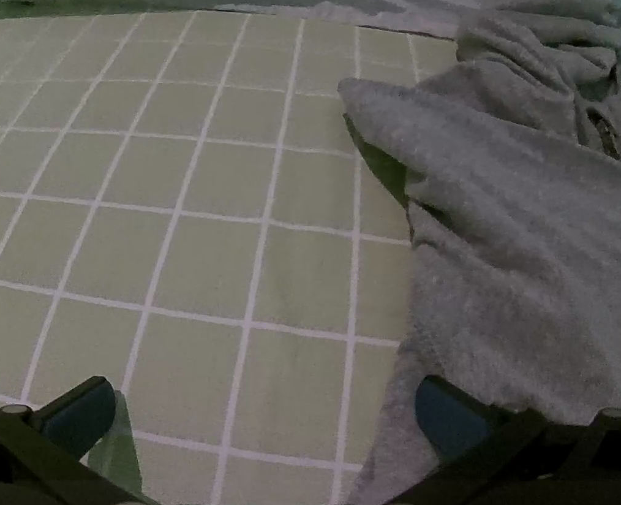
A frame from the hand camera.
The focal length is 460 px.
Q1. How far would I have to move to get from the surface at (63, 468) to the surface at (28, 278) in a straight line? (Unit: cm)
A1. Somewhere around 12.1cm.

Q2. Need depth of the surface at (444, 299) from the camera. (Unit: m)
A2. Close to 0.158m.

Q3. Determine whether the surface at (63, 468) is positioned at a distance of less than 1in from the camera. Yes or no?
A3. no

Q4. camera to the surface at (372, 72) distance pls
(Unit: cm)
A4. The surface at (372, 72) sits about 25.7cm away.

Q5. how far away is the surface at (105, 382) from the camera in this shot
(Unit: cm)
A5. The camera is 11.6cm from the surface at (105, 382).

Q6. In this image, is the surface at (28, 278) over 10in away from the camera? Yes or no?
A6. no

